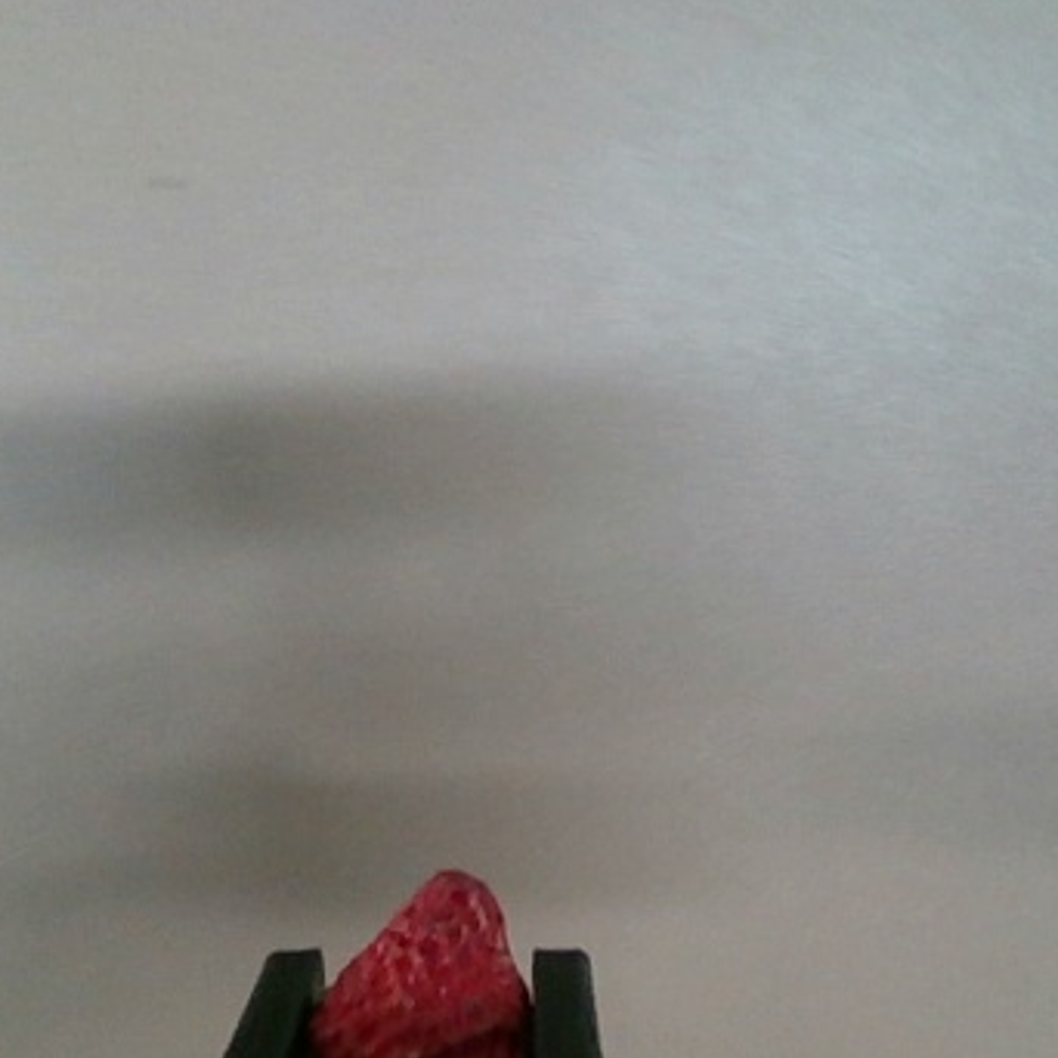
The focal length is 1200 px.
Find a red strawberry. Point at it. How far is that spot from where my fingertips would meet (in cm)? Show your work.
Where the fingertips would meet: pixel (427, 1013), depth ≈ 16.4 cm
Red strawberry: pixel (425, 1022), depth ≈ 13.8 cm
Ahead = object depth - fingertip depth = 13.8 - 16.4 = -2.6 cm
Right of the fingertips ≈ 0.2 cm
Down from the fingertips ≈ -0.8 cm
Straight-line distance = sqrt(ahead^2 + right^2 + down^2) = sqrt((-2.6)^2 + 0.2^2 + (-0.8)^2) = 2.7 cm
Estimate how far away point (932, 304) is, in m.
0.235
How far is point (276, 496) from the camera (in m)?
0.248
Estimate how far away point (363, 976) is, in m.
0.145
